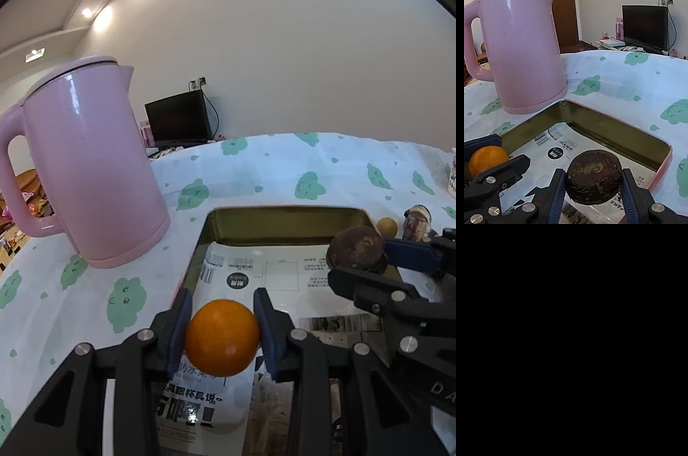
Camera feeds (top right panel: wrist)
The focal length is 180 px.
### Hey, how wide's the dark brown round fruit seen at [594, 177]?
35 mm

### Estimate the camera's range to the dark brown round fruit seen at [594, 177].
104 mm

